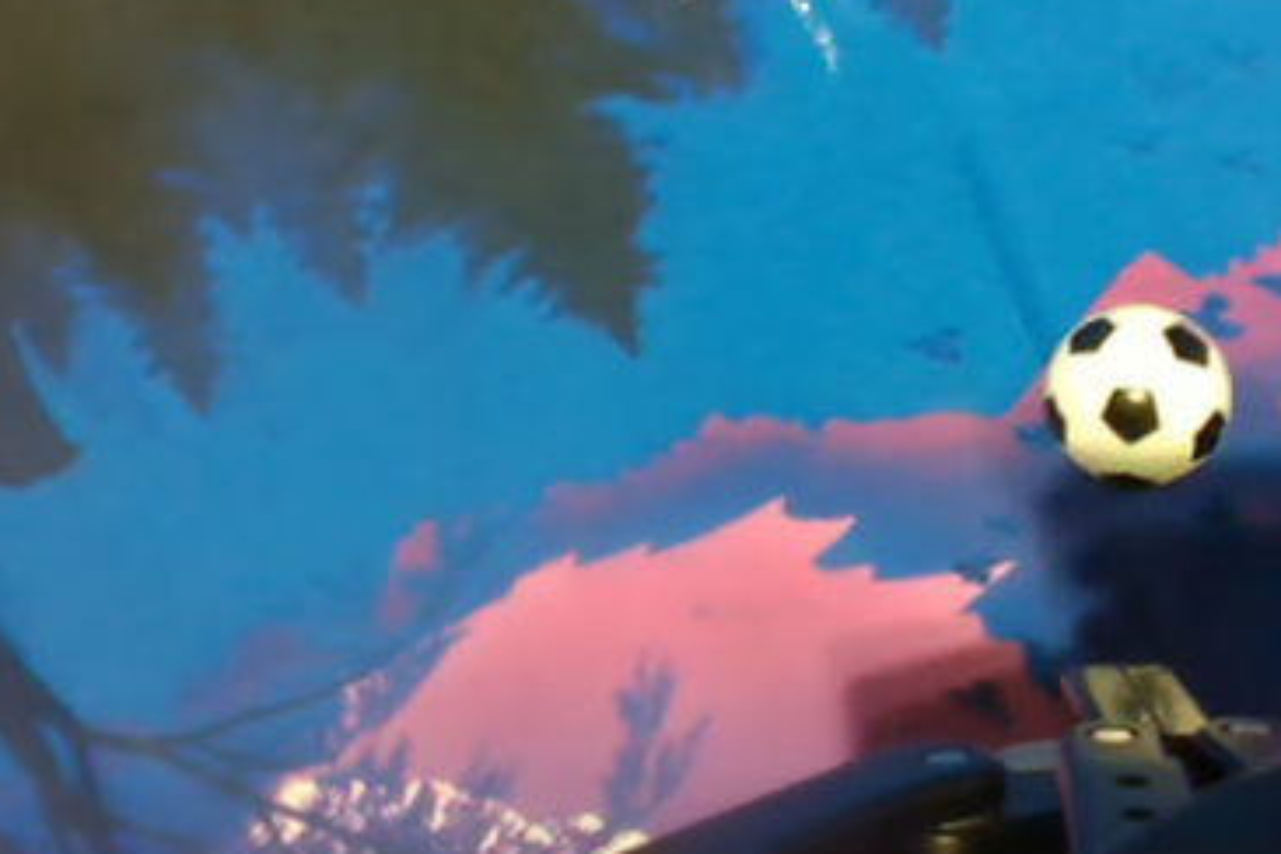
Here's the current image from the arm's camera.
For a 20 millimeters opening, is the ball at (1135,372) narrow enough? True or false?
false

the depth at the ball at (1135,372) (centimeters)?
29.1 centimeters

